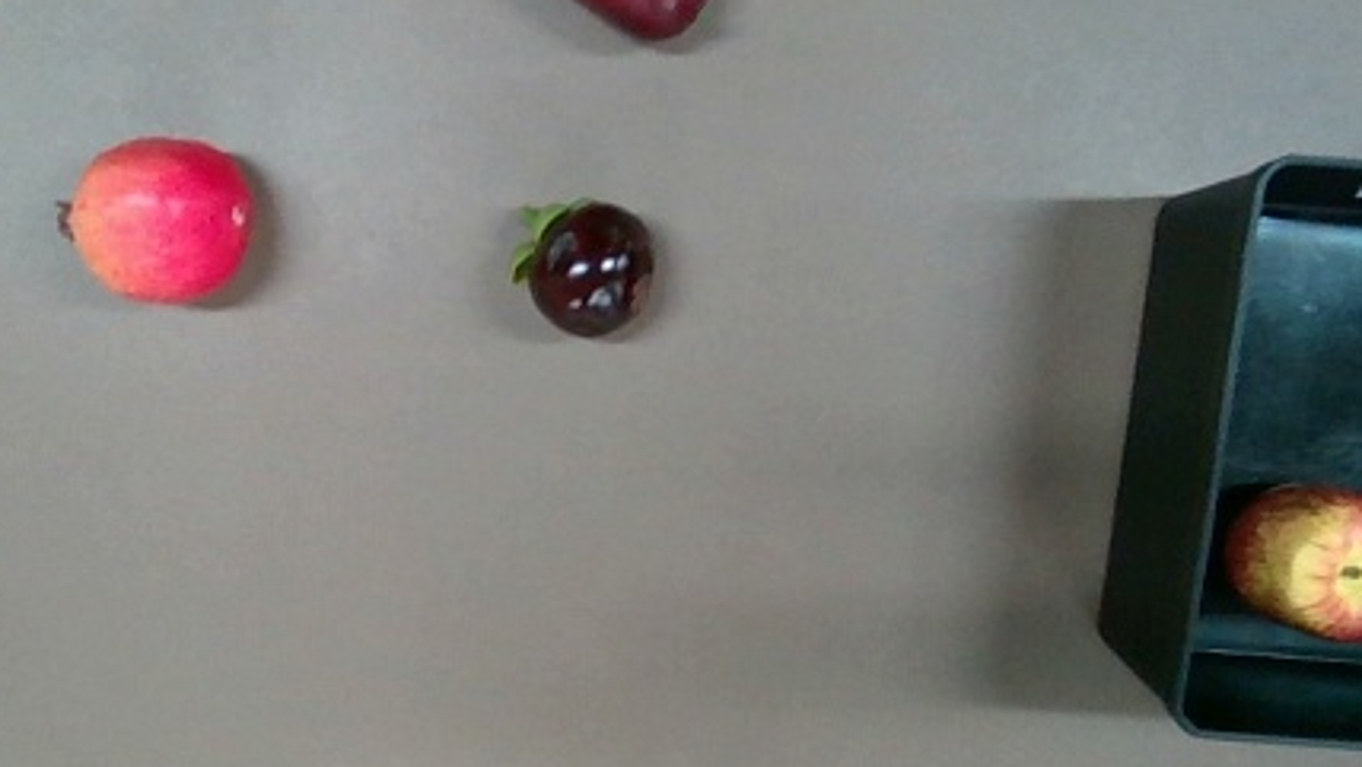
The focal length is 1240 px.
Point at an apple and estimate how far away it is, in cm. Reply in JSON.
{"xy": [1328, 564], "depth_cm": 53.7}
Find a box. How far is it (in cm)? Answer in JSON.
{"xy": [1166, 450], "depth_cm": 54.6}
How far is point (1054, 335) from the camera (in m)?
0.596
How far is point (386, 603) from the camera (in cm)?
62.9
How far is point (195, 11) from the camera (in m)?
0.587
